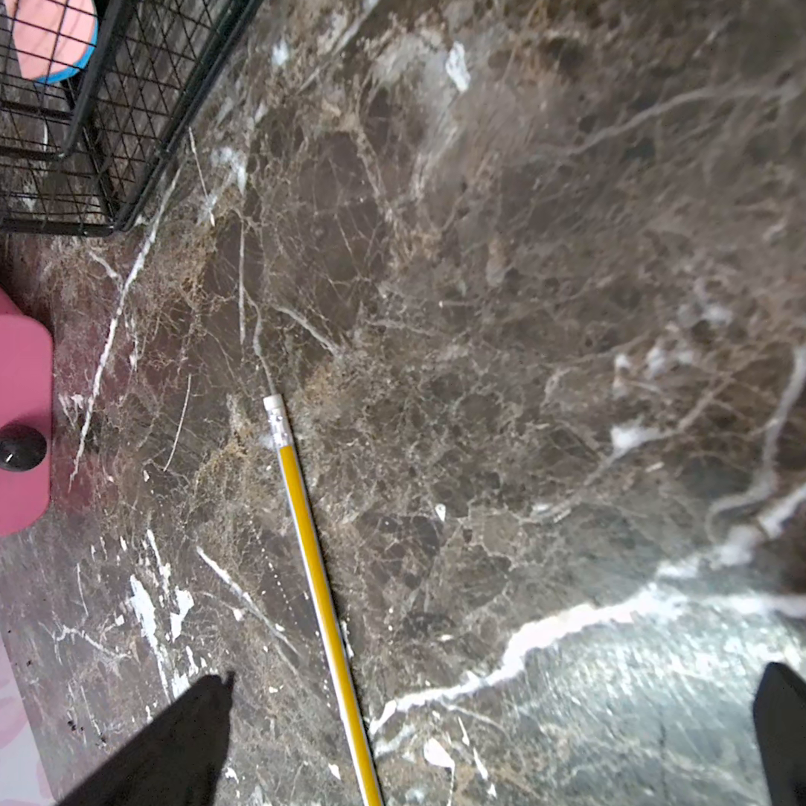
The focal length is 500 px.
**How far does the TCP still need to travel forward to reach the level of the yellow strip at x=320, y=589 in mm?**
89 mm

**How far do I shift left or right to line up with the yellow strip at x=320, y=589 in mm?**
left 63 mm

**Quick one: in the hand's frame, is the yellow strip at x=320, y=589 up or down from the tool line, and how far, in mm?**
down 59 mm

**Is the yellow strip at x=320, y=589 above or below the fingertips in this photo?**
above

